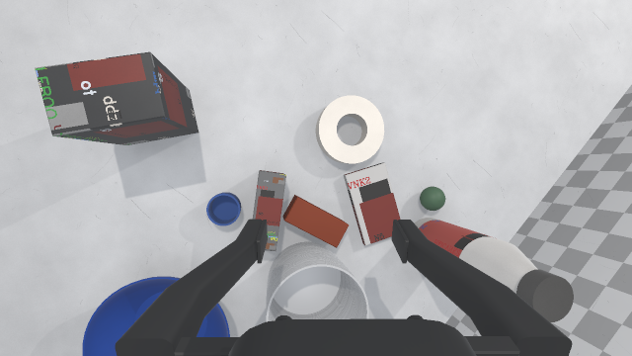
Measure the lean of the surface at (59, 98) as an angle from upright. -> 90 deg
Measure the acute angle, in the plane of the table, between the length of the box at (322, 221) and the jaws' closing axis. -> 29 deg
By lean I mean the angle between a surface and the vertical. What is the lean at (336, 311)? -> 3 deg
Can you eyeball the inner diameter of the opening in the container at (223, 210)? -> 27 millimetres
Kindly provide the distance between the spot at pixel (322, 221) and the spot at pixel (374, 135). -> 100 millimetres
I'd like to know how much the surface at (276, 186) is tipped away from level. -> 0 deg
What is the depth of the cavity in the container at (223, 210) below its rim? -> 19 millimetres
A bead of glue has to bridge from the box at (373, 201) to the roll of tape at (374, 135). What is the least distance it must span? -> 9 millimetres
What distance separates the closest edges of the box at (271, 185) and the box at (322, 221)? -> 5 millimetres
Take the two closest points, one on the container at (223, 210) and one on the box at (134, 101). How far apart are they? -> 62 millimetres
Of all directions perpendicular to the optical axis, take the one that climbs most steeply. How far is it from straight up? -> 80 deg
